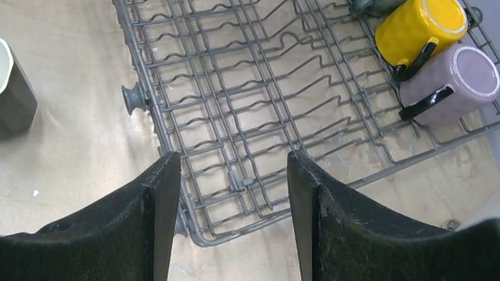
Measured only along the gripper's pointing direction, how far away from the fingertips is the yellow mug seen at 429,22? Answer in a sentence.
In the pointing direction, the distance still to close between the jaws and the yellow mug seen at 429,22 is 0.293 meters.

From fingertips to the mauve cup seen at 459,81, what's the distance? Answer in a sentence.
The gap between the jaw tips and the mauve cup seen at 459,81 is about 0.384 meters.

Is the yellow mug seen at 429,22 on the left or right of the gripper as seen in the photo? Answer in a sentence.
In this image, the yellow mug seen at 429,22 sits on the gripper's right.

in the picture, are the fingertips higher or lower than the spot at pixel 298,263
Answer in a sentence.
In the picture, the fingertips appear higher than the spot at pixel 298,263.

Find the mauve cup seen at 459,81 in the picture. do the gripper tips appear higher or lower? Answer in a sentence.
In the picture, the gripper tips appear lower than the mauve cup seen at 459,81.

